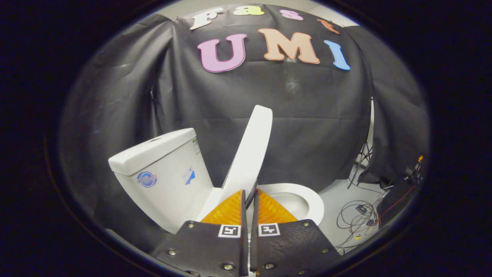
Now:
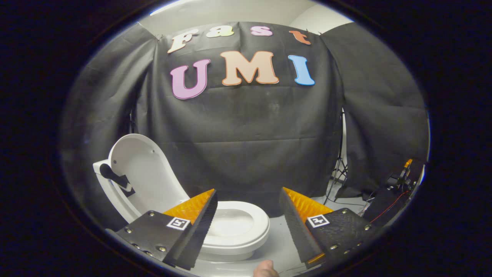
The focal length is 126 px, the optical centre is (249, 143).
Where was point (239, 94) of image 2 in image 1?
[282, 69]
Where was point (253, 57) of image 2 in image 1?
[292, 36]
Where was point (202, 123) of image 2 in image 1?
[241, 98]
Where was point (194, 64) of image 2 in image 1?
[227, 37]
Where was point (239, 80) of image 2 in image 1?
[282, 56]
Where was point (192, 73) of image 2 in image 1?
[226, 46]
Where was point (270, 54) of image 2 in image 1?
[308, 36]
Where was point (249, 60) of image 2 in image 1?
[289, 38]
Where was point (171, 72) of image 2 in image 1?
[199, 46]
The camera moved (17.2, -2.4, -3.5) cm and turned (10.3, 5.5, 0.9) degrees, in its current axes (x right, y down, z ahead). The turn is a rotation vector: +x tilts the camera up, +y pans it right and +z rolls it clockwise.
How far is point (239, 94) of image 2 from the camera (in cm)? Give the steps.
In image 1: (282, 69)
Lens distortion: too large to triangulate
Depth by eye ≈ 68.3 cm
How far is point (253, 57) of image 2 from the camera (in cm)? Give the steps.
In image 1: (292, 36)
Lens distortion: too large to triangulate
Depth by eye ≈ 62.1 cm
